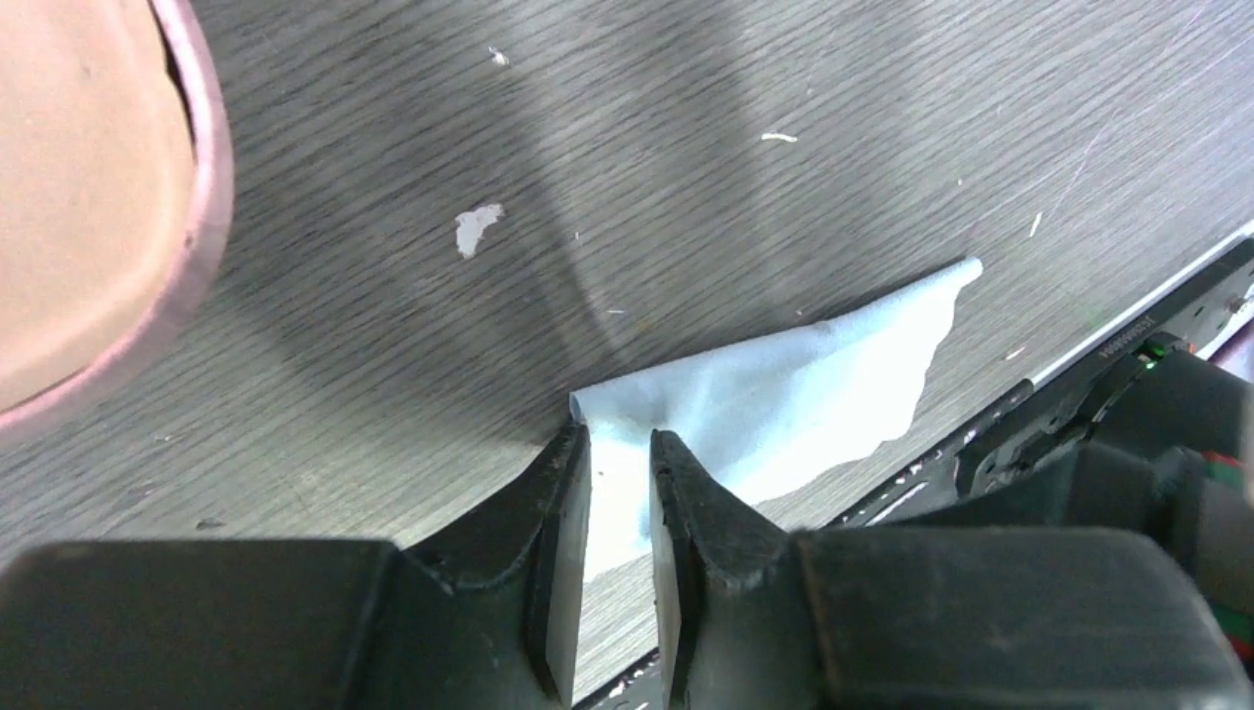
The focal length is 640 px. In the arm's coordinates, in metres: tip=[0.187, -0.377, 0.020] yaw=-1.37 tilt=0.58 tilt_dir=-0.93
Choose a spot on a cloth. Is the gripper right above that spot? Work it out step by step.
Cloth: at (785, 403)
Spot straight below the gripper: (607, 426)
Offset right in the image ≈ 0.058 m
Offset up in the image ≈ -0.017 m (as if seen from straight overhead; perspective puts the point's pixel above the landing spot)
Image right, in the arm's axes = (cos(yaw), sin(yaw)) = (cos(-1.37), sin(-1.37)) = (0.199, -0.980)
Image up, in the arm's axes = (-sin(yaw), cos(yaw)) = (0.980, 0.199)
Move = offset right × image right + offset up × image up = 0.058 × (0.199, -0.980) + (-0.017) × (0.980, 0.199) = (-0.005, -0.060) m
Target = tip + move = (0.187, -0.377) + (-0.005, -0.060) = (0.182, -0.437) m
Length of the move = √((-0.005)² + (-0.060)²) = 0.060 m
Lined up (within 0.02 m)? 0.060 ≥ 0.02, so no
